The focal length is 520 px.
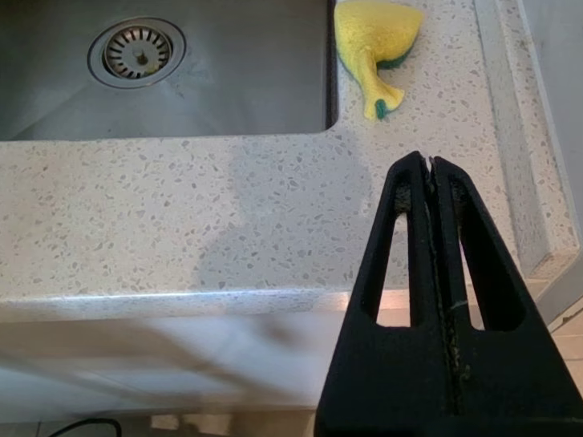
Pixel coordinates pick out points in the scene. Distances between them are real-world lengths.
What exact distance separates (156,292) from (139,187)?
68mm

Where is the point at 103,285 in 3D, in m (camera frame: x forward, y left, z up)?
(0.314, 0.103, -0.037)

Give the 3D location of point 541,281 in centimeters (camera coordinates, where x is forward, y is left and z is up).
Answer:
(25.9, -13.3, -3.4)

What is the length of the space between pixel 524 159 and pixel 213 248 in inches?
7.06

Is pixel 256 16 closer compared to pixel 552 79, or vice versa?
pixel 552 79

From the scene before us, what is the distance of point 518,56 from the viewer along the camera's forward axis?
0.882 ft

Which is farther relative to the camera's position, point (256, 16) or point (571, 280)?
point (256, 16)

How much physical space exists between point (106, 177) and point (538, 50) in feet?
0.875

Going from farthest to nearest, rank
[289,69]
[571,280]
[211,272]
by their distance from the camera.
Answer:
[289,69] → [211,272] → [571,280]

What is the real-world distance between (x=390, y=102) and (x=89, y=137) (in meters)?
0.423

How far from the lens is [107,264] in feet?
1.042

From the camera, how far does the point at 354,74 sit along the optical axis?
0.322 m

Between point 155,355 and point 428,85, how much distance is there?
0.288 m

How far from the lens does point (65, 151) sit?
351 mm

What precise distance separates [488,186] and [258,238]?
13.6cm

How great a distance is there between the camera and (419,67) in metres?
0.326

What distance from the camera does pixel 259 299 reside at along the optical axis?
304mm

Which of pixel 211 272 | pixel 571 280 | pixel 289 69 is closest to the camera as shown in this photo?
pixel 571 280

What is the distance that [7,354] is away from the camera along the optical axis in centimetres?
41.4

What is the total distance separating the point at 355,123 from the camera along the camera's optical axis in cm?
31.5

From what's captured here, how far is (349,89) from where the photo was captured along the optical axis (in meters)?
0.328

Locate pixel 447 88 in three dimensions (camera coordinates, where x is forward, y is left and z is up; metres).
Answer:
(0.315, -0.100, 0.083)

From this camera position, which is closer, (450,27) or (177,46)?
(450,27)
